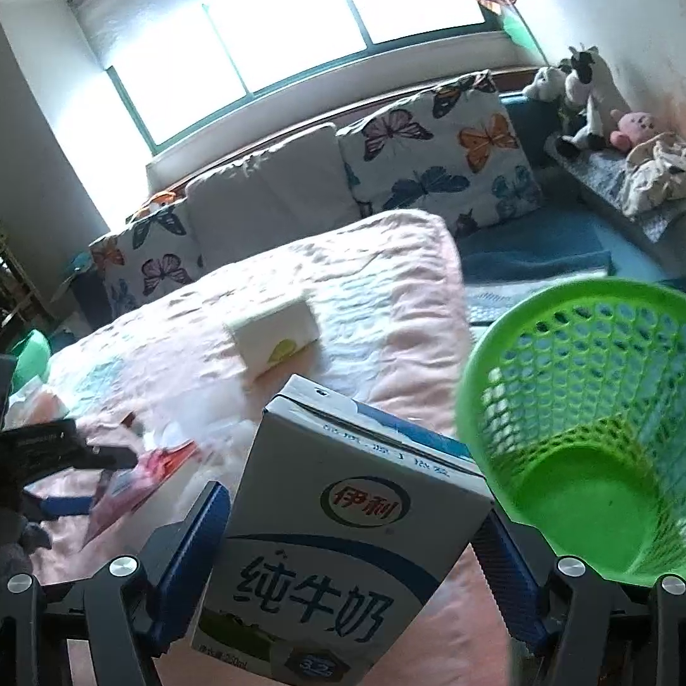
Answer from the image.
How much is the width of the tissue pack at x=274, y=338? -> 5.5 cm
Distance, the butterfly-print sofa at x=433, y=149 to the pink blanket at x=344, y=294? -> 84.1 cm
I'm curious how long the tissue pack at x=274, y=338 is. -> 8.3 cm
